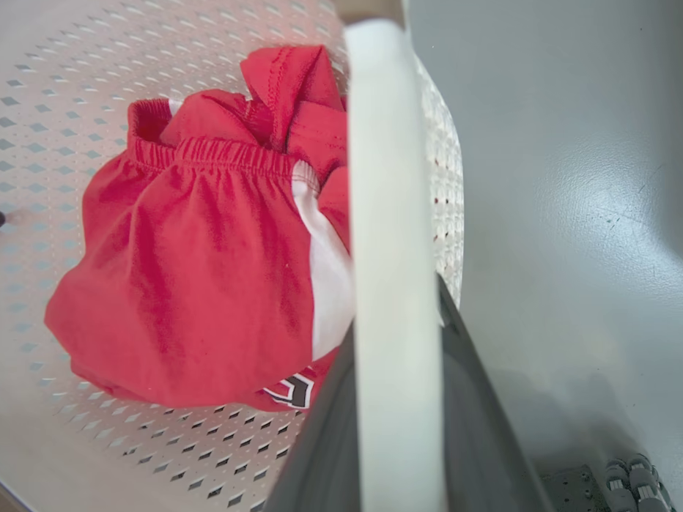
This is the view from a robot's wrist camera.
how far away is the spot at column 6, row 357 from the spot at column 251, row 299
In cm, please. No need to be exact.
17 cm

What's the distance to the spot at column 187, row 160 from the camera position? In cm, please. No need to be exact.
17 cm

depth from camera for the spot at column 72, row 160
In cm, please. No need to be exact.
24 cm

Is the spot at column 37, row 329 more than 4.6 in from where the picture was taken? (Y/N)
Y

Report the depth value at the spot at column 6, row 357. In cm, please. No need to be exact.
22 cm

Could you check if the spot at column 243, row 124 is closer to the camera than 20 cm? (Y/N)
Y

